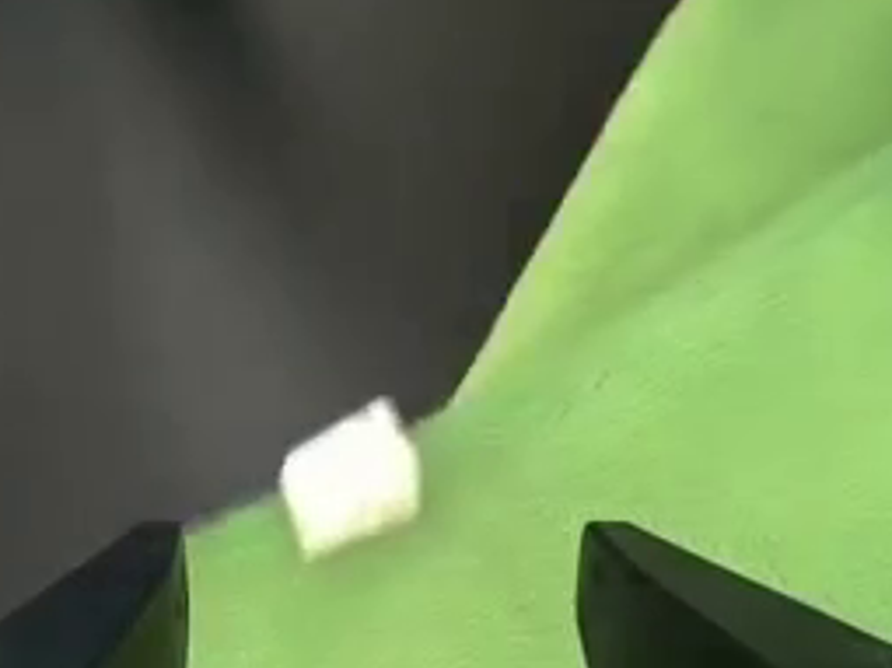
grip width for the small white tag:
0.027 m.
